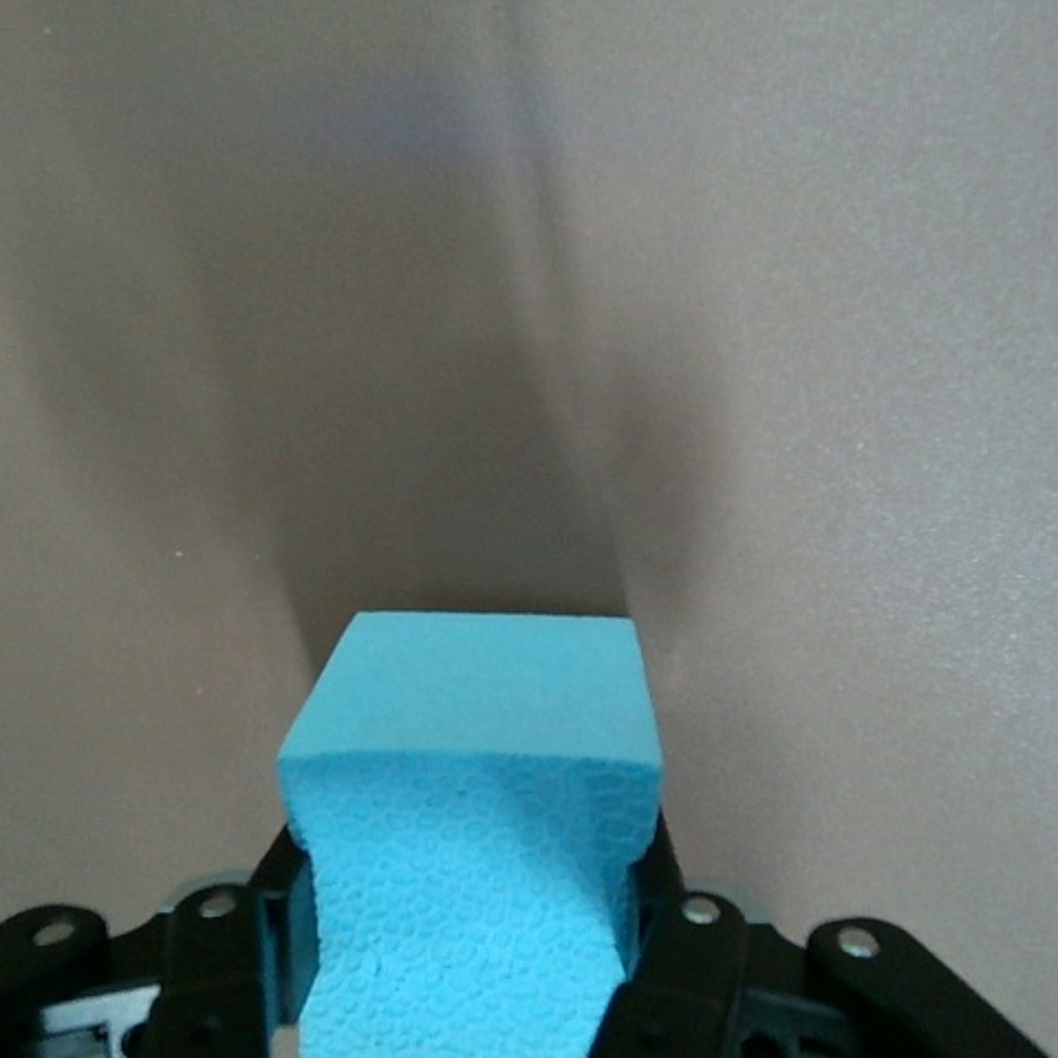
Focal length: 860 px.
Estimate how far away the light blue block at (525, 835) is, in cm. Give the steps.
Actual size: about 5.3 cm
Edges: (296, 835), (651, 835)
Apparent size = 651 - 296 = 355 px
Distance from the camera = focal length * actual size / apparent size = 860 * 5.3 / 355 = 12.8 cm
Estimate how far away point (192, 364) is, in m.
0.179
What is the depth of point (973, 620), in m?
0.169
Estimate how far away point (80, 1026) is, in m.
0.103
